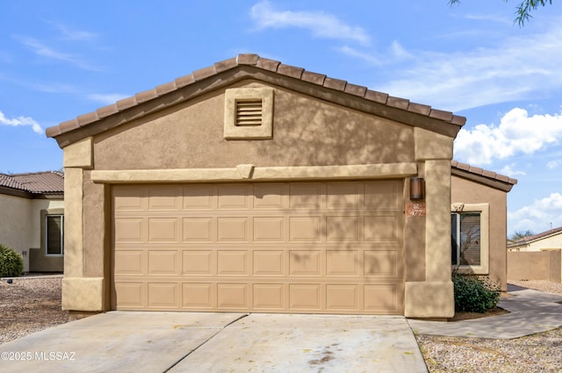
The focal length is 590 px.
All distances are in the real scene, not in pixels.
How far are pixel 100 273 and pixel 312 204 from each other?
411 cm

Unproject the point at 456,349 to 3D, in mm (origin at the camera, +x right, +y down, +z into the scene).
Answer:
(2320, 2163, 7848)

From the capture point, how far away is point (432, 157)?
10.1m

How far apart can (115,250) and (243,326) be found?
10.5 ft

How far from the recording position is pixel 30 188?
79.2ft

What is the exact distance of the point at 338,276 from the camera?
1045 centimetres

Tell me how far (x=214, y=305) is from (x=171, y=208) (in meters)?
1.97

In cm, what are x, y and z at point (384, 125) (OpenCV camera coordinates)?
(180, -107, 1031)

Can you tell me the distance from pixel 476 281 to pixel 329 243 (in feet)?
11.6

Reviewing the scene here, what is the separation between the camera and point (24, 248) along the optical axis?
2262cm

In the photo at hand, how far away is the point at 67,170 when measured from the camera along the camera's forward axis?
11156 mm

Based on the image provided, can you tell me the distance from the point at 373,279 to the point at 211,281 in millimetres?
2928

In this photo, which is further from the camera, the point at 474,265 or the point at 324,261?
the point at 474,265

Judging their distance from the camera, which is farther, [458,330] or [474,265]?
[474,265]

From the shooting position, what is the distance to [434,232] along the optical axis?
33.0 feet

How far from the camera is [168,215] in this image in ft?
36.2

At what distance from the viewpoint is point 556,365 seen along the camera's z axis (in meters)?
7.22

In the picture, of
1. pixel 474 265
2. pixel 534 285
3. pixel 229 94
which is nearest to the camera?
pixel 229 94

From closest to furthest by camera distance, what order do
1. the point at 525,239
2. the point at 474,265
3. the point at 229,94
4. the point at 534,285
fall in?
1. the point at 229,94
2. the point at 474,265
3. the point at 534,285
4. the point at 525,239

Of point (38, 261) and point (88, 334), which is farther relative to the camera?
point (38, 261)

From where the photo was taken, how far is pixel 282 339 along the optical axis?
27.8 ft

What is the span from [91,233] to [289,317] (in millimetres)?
3990

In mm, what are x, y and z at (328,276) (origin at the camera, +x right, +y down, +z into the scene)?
(846, 1584, 10477)
